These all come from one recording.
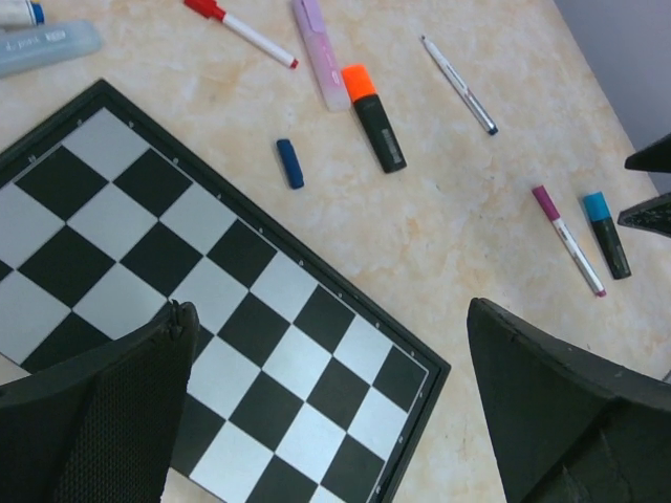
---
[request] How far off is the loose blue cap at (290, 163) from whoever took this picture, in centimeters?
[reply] 36.7 cm
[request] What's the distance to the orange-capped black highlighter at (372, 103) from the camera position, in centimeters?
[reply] 41.5 cm
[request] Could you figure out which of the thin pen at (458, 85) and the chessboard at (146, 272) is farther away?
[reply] the thin pen
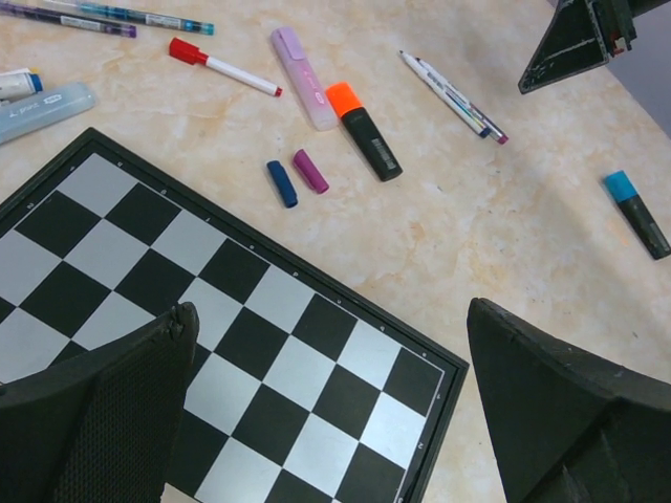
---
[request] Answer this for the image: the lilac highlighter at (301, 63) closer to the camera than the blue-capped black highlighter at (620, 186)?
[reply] yes
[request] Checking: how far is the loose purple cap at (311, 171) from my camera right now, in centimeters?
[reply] 38.8 cm
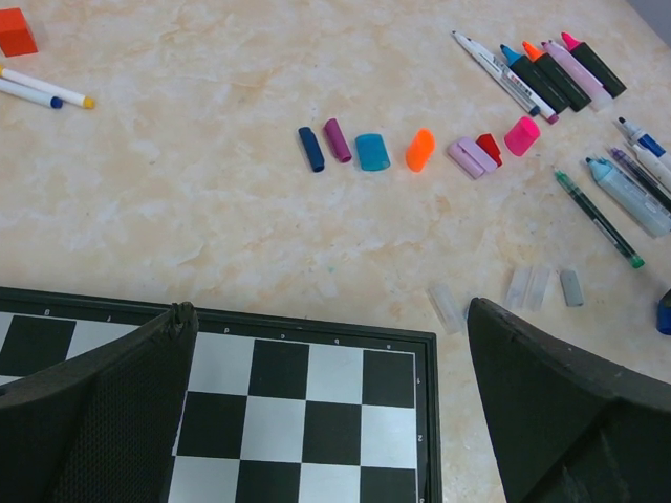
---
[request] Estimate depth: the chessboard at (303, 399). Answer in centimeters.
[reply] 27.9 cm
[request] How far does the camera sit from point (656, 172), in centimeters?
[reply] 47.0 cm
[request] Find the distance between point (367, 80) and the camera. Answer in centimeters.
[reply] 45.1 cm
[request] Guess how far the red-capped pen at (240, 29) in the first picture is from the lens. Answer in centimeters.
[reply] 38.5 cm
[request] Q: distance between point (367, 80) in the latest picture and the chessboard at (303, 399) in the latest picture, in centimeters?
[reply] 31.7 cm
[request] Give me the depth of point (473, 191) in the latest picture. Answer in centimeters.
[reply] 41.9 cm
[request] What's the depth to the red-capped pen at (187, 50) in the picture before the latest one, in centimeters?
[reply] 40.2 cm
